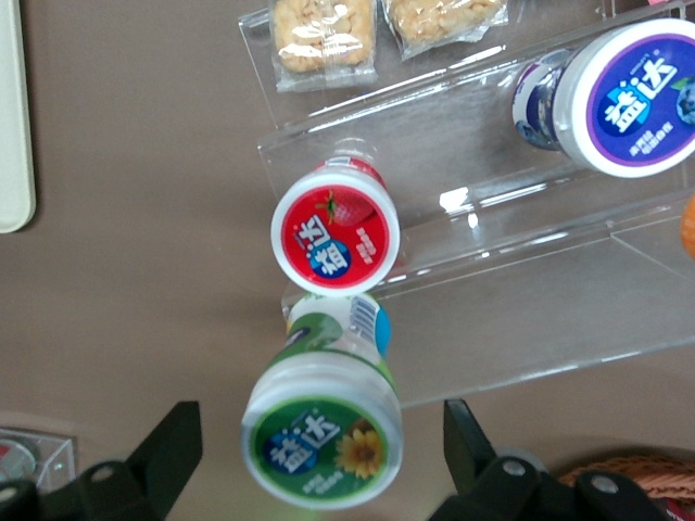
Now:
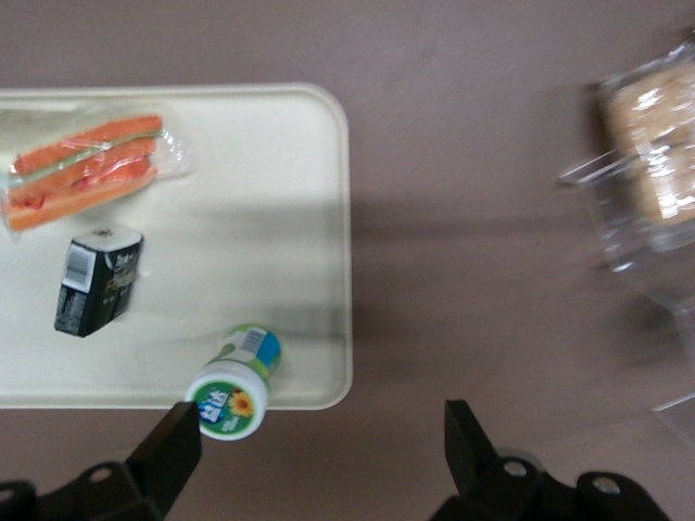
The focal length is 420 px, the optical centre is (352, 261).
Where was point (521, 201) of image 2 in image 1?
[206, 42]
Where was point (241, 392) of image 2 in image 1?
out of view
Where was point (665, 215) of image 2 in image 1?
[286, 53]
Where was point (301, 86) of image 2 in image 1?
out of view
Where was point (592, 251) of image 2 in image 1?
[278, 114]
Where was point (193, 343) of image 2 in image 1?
out of view
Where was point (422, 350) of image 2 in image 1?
[111, 192]
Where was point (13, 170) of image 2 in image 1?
out of view
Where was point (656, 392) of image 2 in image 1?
hidden
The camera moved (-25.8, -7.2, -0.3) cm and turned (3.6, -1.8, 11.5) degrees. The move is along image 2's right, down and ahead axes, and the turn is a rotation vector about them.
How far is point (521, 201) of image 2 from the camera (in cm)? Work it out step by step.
Same point in image 1: (206, 42)
Lens distortion: small
Without the rotation = (206, 42) rotated by (-3.6, 1.8, -11.5) degrees = (188, 107)
Parallax in x = 188 - 521 = -333 px
Pixels from centre = 188 - 352 = -164 px
Depth = (focal length * move right - pixels from centre * move ahead) / parallax = (420 * (-25.8) - (-164) * (-0.3)) / (-333) = (-10836 - 49.2) / (-333) = -10885.2 / (-333) = 32.7 cm
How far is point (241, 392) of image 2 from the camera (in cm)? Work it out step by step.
Same point in image 1: out of view, so can't triangulate
Depth by eye ≈ 28.3 cm
